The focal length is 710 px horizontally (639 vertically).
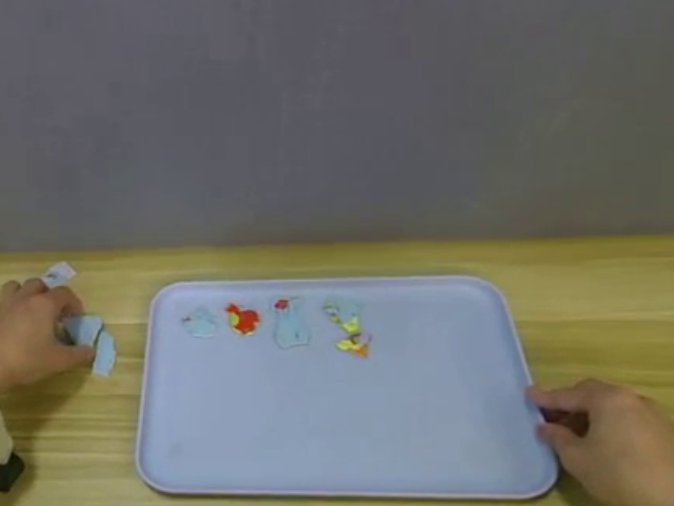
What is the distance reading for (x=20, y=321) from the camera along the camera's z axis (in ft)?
1.64

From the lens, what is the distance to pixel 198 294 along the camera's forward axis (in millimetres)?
633

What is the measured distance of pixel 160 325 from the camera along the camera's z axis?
0.61 metres

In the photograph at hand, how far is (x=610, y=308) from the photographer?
67.7 centimetres

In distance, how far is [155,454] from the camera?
1.720 ft

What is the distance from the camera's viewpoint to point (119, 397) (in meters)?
0.56

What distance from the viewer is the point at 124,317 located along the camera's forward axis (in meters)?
0.61

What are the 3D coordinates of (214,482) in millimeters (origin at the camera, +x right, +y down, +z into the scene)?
(-89, 189, 513)

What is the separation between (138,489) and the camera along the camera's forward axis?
50.5 centimetres

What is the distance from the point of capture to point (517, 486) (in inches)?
20.93

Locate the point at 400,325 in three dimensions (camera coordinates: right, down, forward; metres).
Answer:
(0.052, 0.069, 0.627)
